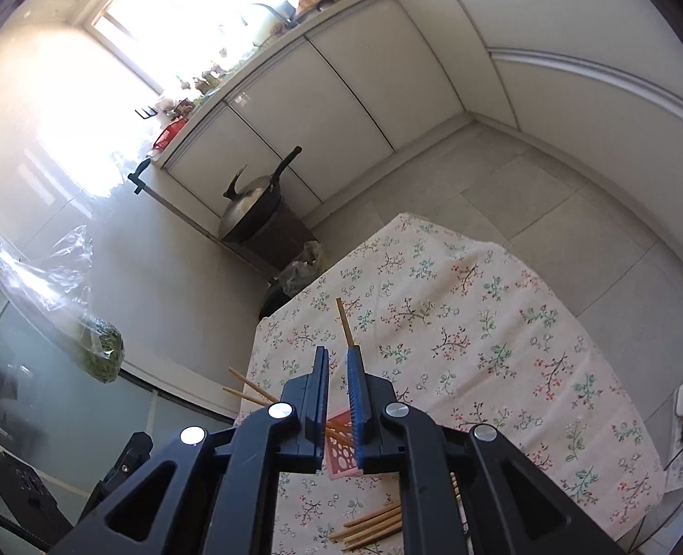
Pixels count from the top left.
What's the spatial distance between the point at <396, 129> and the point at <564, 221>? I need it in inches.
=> 31.5 in
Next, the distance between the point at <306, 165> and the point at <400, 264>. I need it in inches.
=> 32.8 in
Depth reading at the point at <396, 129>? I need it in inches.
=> 43.4 in
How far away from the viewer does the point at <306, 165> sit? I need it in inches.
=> 45.4 in
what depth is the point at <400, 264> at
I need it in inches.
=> 20.0 in
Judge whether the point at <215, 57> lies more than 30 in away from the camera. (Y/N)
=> Y
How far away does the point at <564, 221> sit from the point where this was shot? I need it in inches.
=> 23.4 in
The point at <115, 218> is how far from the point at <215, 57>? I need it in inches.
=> 47.5 in
